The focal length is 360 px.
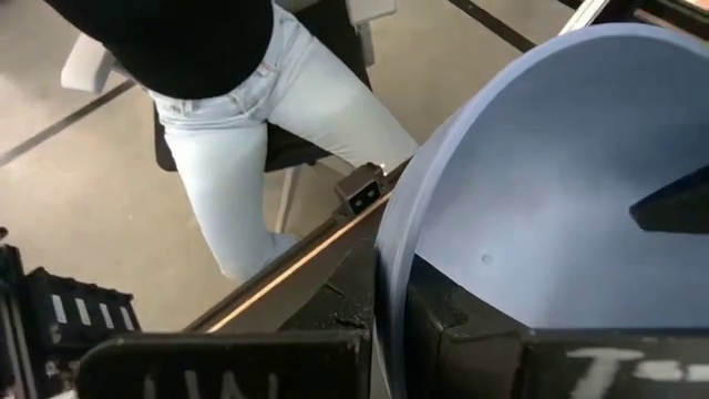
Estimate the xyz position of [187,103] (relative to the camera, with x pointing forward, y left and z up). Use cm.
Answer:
(74.0, 33.9, 19.7)

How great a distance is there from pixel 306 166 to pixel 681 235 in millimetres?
1235

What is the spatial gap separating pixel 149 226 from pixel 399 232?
1485mm

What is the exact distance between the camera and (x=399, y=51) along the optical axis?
1.534 metres

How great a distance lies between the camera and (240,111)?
0.764 m

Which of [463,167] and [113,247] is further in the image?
[113,247]

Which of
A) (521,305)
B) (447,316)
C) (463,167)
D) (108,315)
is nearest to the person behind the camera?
(447,316)

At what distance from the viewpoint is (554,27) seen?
142.9 cm

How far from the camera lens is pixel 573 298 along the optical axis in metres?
0.153

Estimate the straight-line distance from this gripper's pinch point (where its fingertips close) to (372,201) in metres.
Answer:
0.329

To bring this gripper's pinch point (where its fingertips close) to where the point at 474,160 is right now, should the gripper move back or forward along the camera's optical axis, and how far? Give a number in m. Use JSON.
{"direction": "forward", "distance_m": 0.020}

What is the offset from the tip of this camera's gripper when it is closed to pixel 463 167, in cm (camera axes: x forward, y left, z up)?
(1.9, -2.9, 3.0)

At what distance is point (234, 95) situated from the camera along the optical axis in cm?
74.2

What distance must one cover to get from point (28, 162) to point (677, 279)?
2198 millimetres

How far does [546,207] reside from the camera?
0.149 meters

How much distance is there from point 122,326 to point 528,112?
0.649 m

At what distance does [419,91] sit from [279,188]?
2.171 ft

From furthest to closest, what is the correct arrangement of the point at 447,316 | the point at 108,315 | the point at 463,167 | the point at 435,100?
1. the point at 435,100
2. the point at 108,315
3. the point at 463,167
4. the point at 447,316

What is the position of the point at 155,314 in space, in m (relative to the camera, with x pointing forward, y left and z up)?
(1.190, 0.653, -0.379)

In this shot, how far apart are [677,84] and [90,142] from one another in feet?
6.510

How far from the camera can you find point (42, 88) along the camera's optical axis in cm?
183.8

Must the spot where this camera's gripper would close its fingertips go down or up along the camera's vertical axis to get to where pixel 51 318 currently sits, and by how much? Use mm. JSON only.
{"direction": "down", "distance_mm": 133}

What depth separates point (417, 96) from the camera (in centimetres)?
141.4

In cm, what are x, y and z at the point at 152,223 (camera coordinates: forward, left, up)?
(135.4, 75.4, -8.9)

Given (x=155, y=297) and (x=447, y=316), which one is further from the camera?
(x=155, y=297)

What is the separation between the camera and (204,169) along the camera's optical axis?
0.772 meters

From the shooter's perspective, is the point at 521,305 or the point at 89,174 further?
the point at 89,174
